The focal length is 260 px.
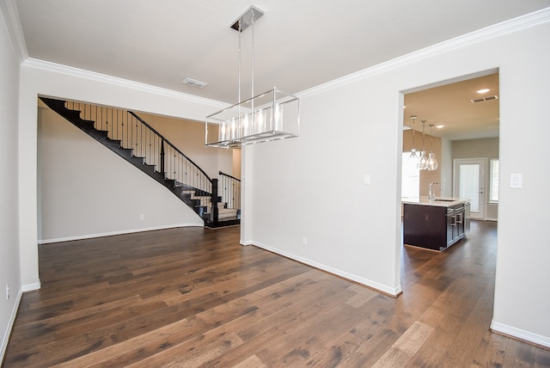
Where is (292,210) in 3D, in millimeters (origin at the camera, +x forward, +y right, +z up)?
(4309, 293, -436)

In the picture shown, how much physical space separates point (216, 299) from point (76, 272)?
7.52 ft

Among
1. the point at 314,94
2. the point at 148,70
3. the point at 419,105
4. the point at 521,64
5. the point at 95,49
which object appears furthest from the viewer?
the point at 419,105

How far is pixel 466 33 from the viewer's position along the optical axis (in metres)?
2.38

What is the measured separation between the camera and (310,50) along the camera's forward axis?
275 cm

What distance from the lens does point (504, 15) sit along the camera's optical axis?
2.11 m

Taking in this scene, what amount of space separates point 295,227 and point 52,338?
10.1ft

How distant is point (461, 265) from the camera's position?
4066 millimetres

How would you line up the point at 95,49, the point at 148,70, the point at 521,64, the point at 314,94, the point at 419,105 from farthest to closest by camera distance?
the point at 419,105, the point at 314,94, the point at 148,70, the point at 95,49, the point at 521,64

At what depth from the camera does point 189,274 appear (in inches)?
142

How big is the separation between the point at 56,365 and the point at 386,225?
10.6 ft

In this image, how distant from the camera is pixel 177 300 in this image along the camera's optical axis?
112 inches

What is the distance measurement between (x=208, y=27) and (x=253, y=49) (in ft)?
1.76

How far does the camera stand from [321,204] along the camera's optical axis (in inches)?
151

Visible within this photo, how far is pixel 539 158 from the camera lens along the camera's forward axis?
2.10 meters

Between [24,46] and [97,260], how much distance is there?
10.0 feet

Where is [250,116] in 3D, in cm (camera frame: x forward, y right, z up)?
(236, -22, 61)

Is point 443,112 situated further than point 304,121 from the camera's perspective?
Yes

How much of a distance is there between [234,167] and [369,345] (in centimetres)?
752

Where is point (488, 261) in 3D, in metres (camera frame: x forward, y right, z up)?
(4.22, 3.48, -1.27)

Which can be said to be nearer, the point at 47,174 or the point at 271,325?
the point at 271,325

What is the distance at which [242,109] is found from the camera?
4.97 metres

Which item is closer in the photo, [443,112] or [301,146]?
[301,146]
